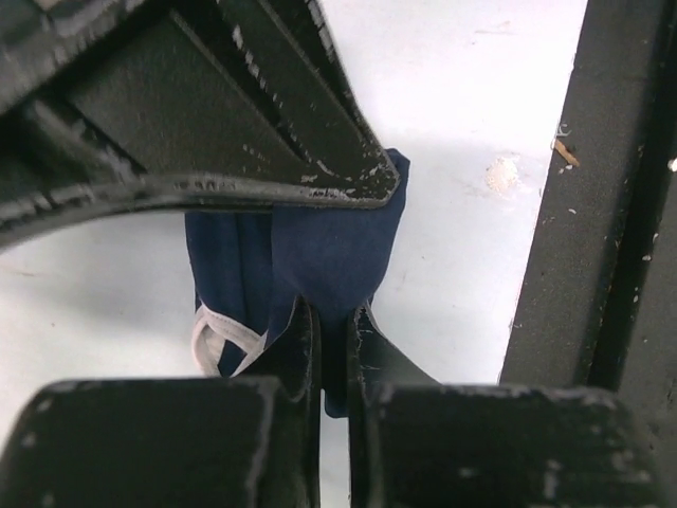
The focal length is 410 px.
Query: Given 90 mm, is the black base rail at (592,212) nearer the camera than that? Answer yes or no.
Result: No.
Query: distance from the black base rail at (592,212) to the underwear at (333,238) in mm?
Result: 104
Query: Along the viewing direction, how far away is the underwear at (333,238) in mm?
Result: 126
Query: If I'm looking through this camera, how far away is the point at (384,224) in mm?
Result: 133
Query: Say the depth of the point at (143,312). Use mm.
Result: 188
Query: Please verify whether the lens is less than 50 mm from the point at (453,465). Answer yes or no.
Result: Yes.
